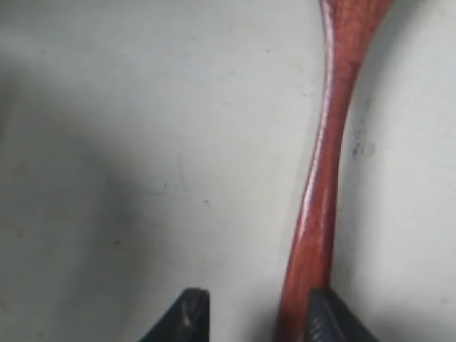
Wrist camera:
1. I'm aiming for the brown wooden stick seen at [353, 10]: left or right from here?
right
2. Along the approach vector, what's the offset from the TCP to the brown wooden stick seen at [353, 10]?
3cm
